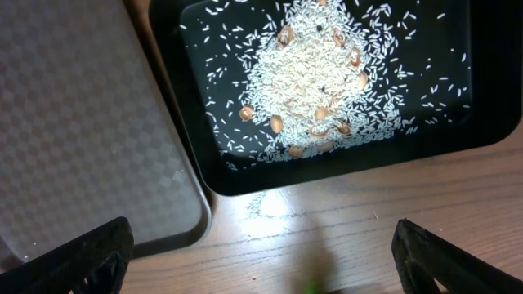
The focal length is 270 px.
Operator: Sideways adjustment for the shallow black rectangular tray @ (489, 23)?
Robot: right by 185 mm
Operator: From the tips of the fingers, how far forward along the approach axis is the shallow black rectangular tray @ (489, 23)?
Robot: 164 mm
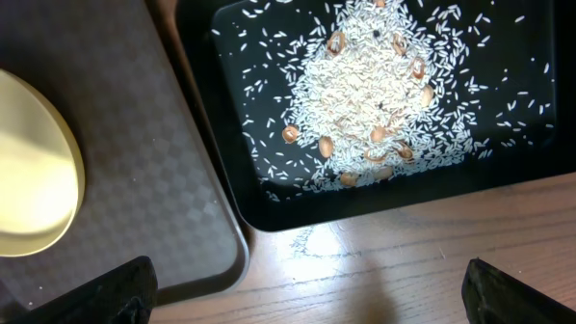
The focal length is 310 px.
Operator: Sideways adjustment for the yellow plate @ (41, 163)?
Robot: left by 250 mm
Operator: From the tips of the fingers, how far forward along the approach axis is the yellow plate?
Robot: 195 mm
